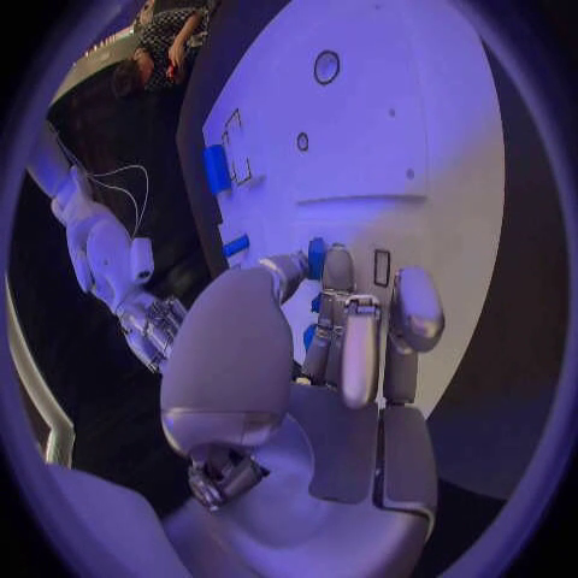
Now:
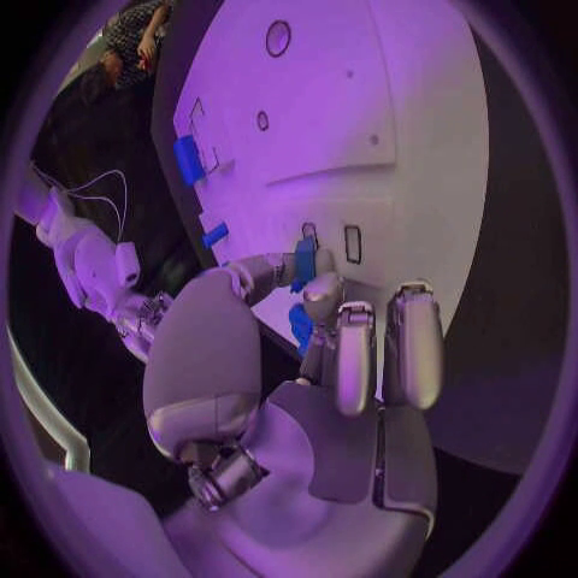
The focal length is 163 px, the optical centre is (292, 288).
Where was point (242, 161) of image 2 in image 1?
[275, 178]
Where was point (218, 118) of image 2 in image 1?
[255, 132]
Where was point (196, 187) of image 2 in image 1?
[219, 198]
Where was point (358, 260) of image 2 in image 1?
[385, 284]
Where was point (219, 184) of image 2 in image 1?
[246, 198]
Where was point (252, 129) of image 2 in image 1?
[290, 148]
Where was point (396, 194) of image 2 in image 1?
[424, 224]
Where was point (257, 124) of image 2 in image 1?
[296, 144]
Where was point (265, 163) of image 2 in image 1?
[300, 182]
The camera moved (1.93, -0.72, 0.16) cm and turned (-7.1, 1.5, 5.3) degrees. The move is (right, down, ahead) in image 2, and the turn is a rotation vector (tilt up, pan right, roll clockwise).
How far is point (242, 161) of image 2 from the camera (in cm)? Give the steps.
In image 1: (275, 178)
Lens distortion: too large to triangulate
Depth by eye ≈ 14.4 cm
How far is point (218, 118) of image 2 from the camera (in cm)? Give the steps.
In image 1: (255, 132)
Lens distortion: too large to triangulate
Depth by eye ≈ 12.2 cm
